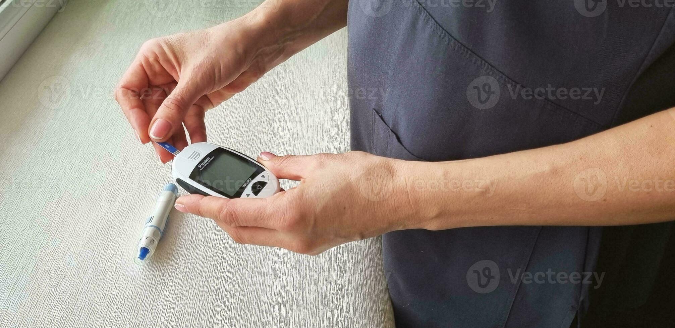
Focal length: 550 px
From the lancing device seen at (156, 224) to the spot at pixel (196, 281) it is 7.1 cm.
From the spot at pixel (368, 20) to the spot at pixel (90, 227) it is 33.0 cm.
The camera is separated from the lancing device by 53.4 cm.
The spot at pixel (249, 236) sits 45.4 cm from the camera.
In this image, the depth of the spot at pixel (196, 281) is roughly 51.1 cm.
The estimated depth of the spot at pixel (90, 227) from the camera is 53.7 cm.
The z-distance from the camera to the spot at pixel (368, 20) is 48.9 cm.
